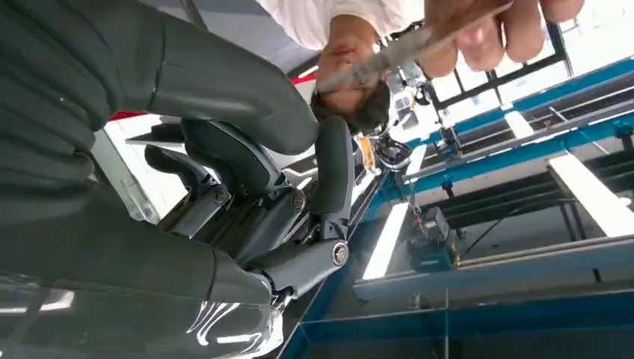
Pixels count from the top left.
<question>Are the camera and the point at (365, 154) separated by more than 400 centimeters?</question>
<answer>no</answer>
